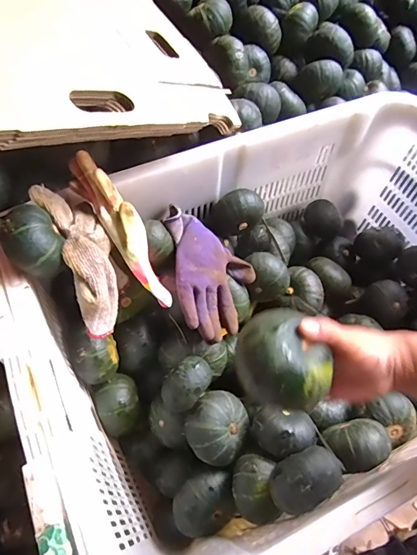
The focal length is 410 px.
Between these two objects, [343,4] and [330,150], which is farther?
[343,4]

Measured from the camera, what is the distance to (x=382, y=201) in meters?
0.779

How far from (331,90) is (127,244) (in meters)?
0.565

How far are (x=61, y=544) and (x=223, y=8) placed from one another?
82.5cm

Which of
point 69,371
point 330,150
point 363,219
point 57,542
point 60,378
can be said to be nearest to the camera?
point 57,542

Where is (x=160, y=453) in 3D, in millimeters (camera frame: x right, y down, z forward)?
(-68, 247, 578)

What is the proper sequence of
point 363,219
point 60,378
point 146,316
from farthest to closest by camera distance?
point 363,219, point 146,316, point 60,378

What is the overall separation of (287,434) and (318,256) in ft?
1.211

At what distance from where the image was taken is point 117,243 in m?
0.483

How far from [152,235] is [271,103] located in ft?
1.149

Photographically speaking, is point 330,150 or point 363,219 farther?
point 363,219

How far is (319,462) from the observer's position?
448 mm

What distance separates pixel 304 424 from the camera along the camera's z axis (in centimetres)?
51.2

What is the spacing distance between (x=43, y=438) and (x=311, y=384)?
25.5 centimetres

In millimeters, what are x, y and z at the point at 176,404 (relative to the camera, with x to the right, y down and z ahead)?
(-41, 163, 528)

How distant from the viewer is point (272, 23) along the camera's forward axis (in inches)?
29.90

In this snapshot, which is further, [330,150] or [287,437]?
[330,150]

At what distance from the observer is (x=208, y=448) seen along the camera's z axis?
0.516 m

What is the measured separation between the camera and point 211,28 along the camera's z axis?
738mm

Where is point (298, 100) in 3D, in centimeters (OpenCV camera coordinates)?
(17.2, -33.9, 78.7)

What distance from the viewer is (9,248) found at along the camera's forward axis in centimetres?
44.1

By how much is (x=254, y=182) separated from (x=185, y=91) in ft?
0.619

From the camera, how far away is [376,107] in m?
0.627
